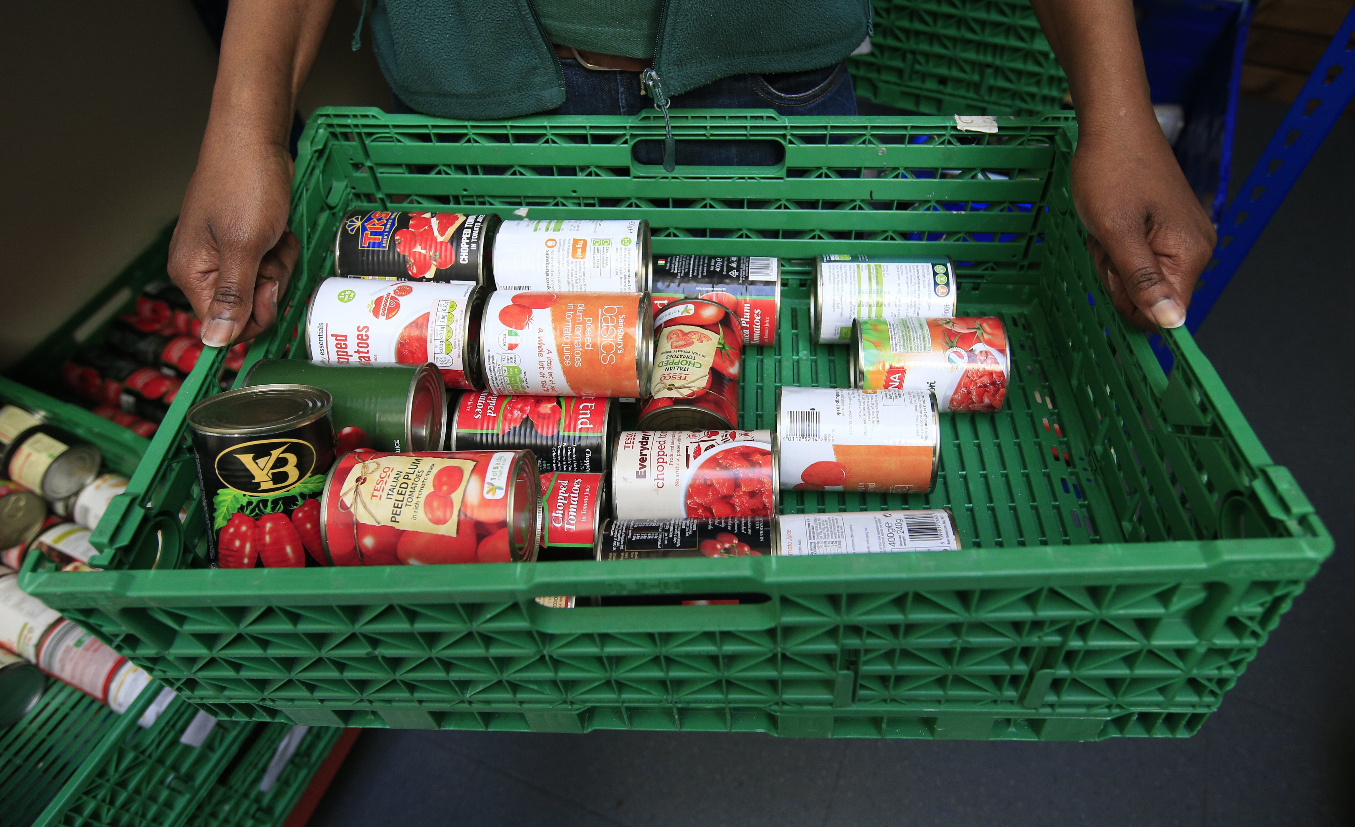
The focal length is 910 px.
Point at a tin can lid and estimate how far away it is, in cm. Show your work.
Position in the image: (259, 410)
Endpoints: (189, 419), (332, 400)
Size in pixels = √((332 − 189)² + (419 − 400)²) = 144 px
True size ≈ 7.8 cm
Depth = focal length × true size / size in pixels = 910 × 7.8 / 144 = 49.3 cm
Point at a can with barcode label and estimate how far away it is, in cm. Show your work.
Position in the image: (866, 533)
Endpoints: (775, 536), (955, 530)
Size in pixels = √((955 − 775)² + (536 − 530)²) = 180 px
True size ≈ 9.5 cm
Depth = focal length × true size / size in pixels = 910 × 9.5 / 180 = 48.0 cm
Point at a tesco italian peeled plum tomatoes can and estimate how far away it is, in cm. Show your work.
Position in the image: (430, 507)
Endpoints: (324, 513), (538, 505)
Size in pixels = √((538 − 324)² + (513 − 505)²) = 214 px
True size ≈ 10.6 cm
Depth = focal length × true size / size in pixels = 910 × 10.6 / 214 = 45.1 cm
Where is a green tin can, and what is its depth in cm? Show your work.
Position in the image: (369, 400)
Endpoints: (252, 368), (445, 422)
Size in pixels = √((445 − 252)² + (422 − 368)²) = 200 px
True size ≈ 11.6 cm
Depth = focal length × true size / size in pixels = 910 × 11.6 / 200 = 52.8 cm
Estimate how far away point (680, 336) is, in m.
0.599
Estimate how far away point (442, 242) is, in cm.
61.8
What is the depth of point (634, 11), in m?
0.582
